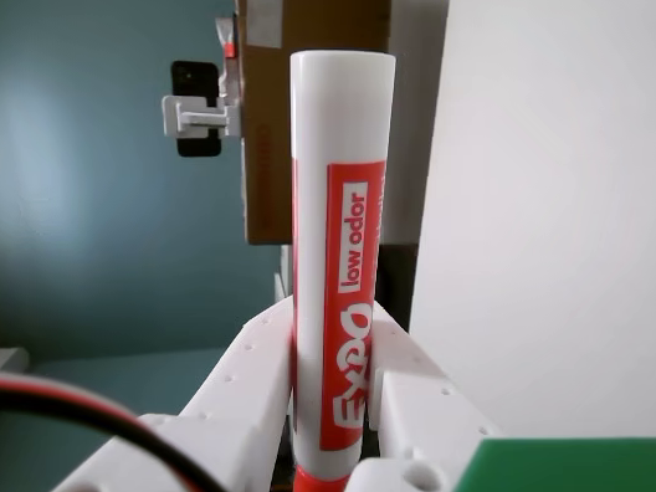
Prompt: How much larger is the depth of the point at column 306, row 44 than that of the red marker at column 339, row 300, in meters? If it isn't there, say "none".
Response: 0.636 meters.

